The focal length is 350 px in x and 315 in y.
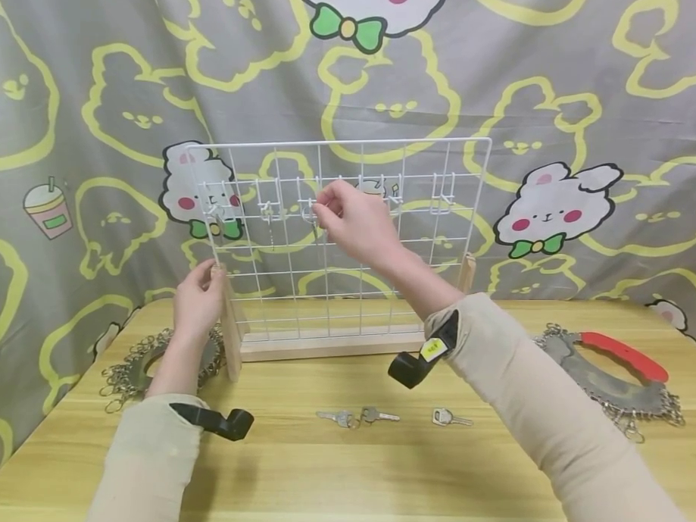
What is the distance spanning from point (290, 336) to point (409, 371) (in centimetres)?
33.1

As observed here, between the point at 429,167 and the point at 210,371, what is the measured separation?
0.492 metres

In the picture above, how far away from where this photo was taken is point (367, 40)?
1.571ft

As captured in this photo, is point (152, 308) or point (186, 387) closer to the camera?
point (186, 387)

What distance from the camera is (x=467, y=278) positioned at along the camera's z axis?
506mm

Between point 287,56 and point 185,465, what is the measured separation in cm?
54.1

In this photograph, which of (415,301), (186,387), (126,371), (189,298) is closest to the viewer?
(415,301)

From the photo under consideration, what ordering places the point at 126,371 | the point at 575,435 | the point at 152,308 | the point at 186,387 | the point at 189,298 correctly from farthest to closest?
the point at 152,308, the point at 126,371, the point at 189,298, the point at 186,387, the point at 575,435

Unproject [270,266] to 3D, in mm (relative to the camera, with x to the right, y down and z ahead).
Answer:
(-146, 10, 663)

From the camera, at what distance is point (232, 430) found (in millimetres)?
357

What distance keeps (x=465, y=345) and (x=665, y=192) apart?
525mm

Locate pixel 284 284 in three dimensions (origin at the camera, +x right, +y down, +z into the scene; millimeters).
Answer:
(-128, 52, 718)

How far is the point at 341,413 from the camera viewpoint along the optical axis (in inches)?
19.15

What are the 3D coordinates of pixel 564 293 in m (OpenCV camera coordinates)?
(0.429, 0.071, 0.698)

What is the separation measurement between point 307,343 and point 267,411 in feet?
0.425

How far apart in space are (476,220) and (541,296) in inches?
10.05

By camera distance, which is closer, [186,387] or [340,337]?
[186,387]

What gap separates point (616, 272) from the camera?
65.3 cm

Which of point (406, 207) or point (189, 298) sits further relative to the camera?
point (406, 207)

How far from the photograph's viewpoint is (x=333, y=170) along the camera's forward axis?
0.586 meters

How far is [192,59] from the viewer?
44.9 cm

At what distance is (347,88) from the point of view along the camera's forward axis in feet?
1.655

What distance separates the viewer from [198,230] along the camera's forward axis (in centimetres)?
64.1
